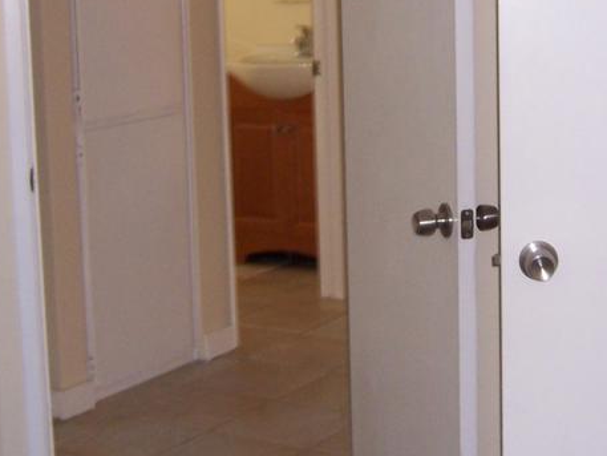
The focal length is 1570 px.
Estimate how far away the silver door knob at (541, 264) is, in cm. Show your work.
Opposite edges: (539, 240), (539, 282)
Physical size ~ 6.9 cm
Size in the image = 282 - 240 = 42 px
Distance from the camera = focal length * physical size / size in the image = 1570 * 6.9 / 42 = 257.9 cm
